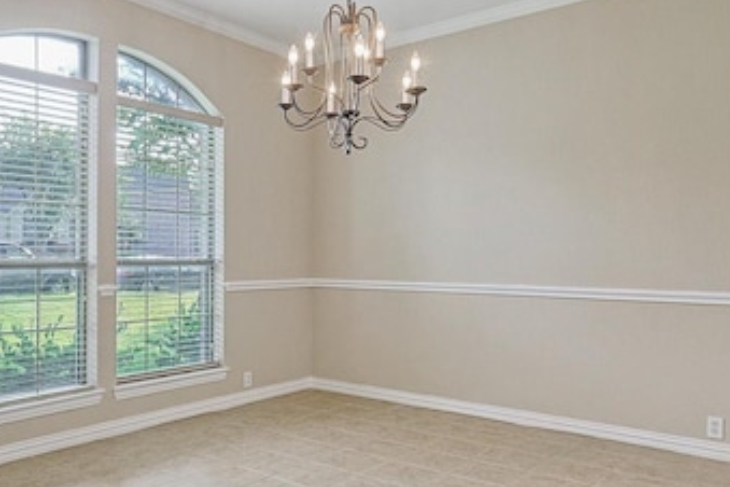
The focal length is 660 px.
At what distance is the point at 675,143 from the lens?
4.36m

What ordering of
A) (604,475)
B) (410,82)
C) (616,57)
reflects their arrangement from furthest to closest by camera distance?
(616,57), (604,475), (410,82)

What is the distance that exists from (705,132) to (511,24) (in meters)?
1.51

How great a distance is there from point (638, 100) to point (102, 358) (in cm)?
383

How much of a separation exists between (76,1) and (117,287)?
6.11ft

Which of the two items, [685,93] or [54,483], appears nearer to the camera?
[54,483]

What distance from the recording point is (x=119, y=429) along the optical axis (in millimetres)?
4182

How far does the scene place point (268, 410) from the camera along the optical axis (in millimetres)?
5015

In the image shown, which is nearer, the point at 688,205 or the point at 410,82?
the point at 410,82

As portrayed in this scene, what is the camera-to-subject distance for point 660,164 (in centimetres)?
440

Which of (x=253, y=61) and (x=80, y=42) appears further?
(x=253, y=61)

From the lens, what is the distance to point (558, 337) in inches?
187

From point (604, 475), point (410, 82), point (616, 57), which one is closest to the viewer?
point (410, 82)

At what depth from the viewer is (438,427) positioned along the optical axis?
15.4ft

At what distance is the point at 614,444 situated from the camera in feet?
14.5

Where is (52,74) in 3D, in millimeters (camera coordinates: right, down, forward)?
(-1930, -1044, 3830)

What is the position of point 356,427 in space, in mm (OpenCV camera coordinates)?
(-83, 1283, 4624)

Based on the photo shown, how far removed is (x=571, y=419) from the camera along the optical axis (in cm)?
468

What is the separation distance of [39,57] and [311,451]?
9.66 ft

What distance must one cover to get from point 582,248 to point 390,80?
6.77 ft

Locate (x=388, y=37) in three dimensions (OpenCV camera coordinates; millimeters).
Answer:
(166, -1697, 5491)

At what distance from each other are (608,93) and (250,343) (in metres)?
3.18

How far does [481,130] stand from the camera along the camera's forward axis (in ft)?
16.7
